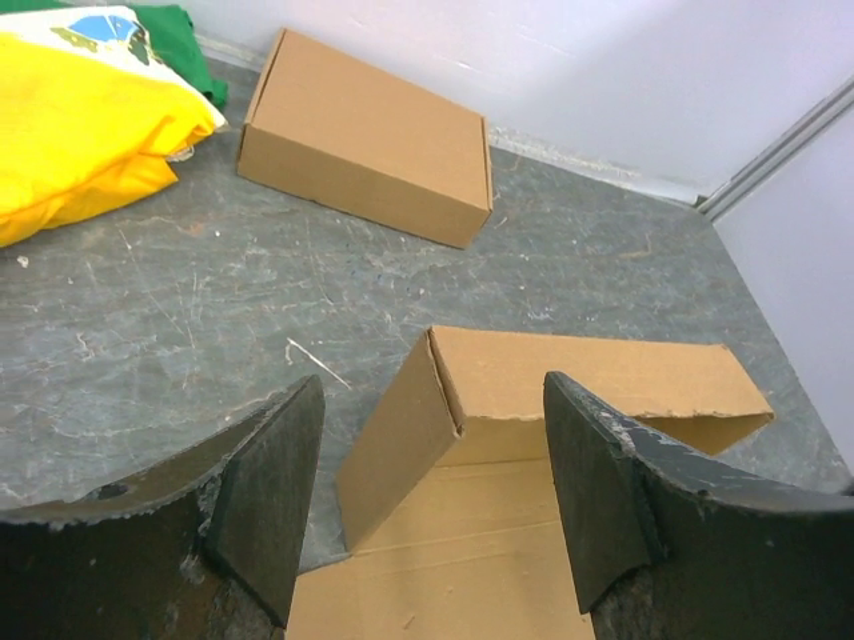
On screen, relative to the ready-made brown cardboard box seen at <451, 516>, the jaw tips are higher.
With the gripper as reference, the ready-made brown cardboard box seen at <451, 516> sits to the right.
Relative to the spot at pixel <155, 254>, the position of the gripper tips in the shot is lower.
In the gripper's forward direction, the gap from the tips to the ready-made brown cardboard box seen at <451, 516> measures 6 cm.
